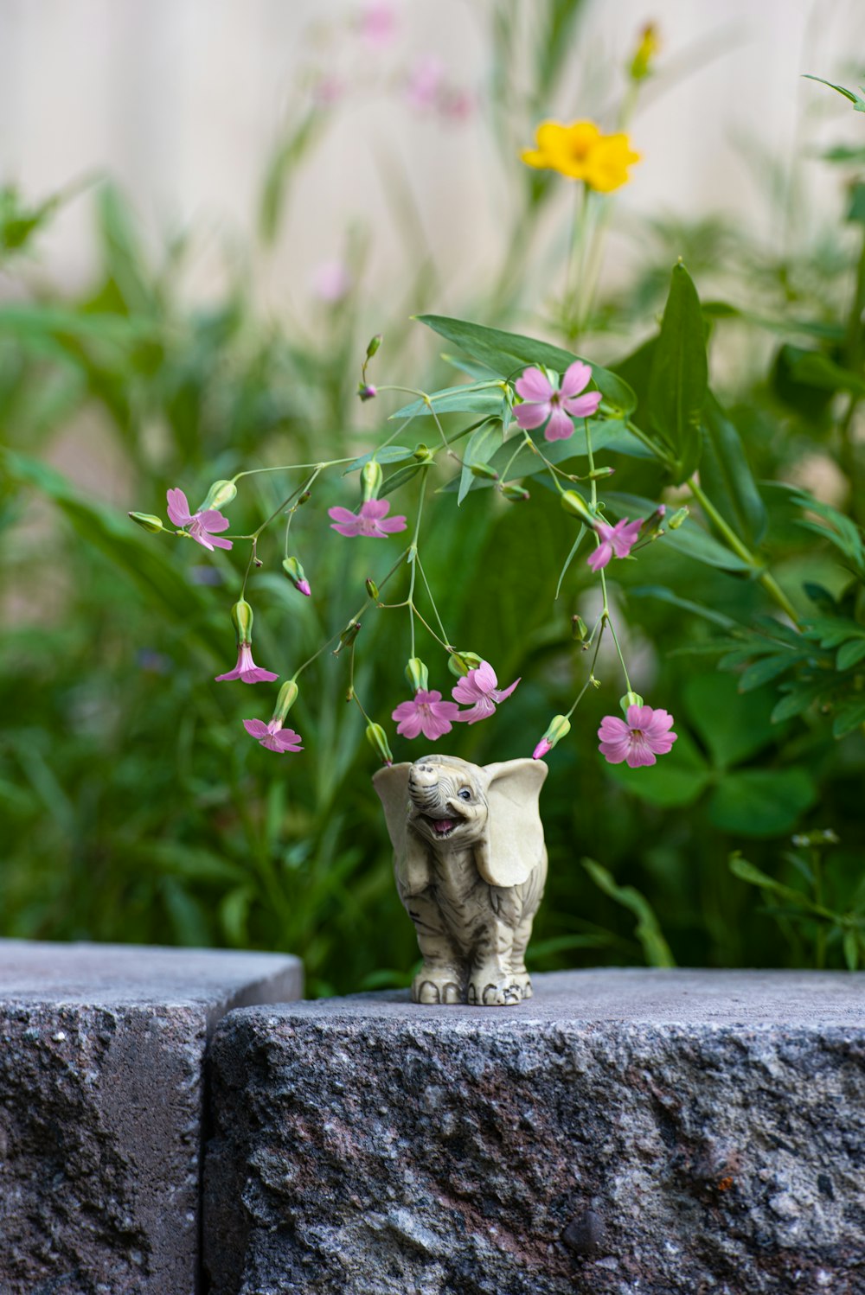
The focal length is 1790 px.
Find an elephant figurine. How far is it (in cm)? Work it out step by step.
Pixel: (466, 871)
Edge pixels: (456, 758), (479, 1004)
Apparent span = √((479 - 456)² + (1004 - 758)²) = 247 px
Physical span ≈ 6.4 cm
Depth = focal length × physical span / apparent span = 1790 × 6.4 / 247 = 46.4 cm
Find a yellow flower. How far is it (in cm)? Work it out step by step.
Pixel: (583, 155)
Edge pixels: (525, 149), (632, 164)
Apparent span = √((632 - 525)² + (164 - 149)²) = 108 px
Physical span ≈ 3.3 cm
Depth = focal length × physical span / apparent span = 1790 × 3.3 / 108 = 54.7 cm
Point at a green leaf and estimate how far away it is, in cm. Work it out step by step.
Pixel: (680, 377)
Edge pixels: (677, 483), (680, 263)
Apparent span = √((680 - 677)² + (483 - 263)²) = 220 px
Physical span ≈ 6.1 cm
Depth = focal length × physical span / apparent span = 1790 × 6.1 / 220 = 49.6 cm
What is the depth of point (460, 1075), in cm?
42.7
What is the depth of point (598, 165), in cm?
54.4
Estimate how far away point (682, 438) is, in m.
0.500
